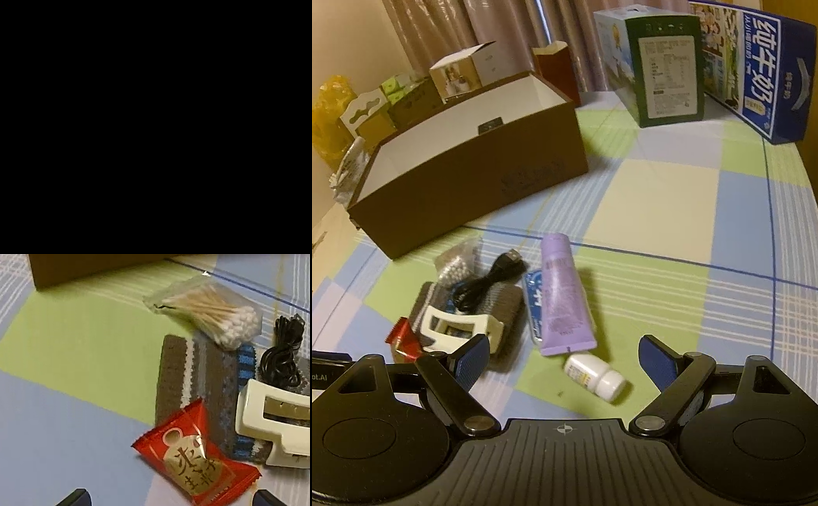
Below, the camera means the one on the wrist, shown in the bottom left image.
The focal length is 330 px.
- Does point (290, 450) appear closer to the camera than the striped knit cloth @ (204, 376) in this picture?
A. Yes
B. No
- A.
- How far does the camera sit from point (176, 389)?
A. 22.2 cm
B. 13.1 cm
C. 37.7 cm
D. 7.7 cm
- A.
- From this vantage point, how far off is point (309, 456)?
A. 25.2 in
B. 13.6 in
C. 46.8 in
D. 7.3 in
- D.
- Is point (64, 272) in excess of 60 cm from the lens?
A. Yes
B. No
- B.
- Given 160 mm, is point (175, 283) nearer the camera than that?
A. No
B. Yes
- A.
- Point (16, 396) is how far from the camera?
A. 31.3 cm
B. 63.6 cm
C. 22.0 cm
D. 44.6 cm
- C.
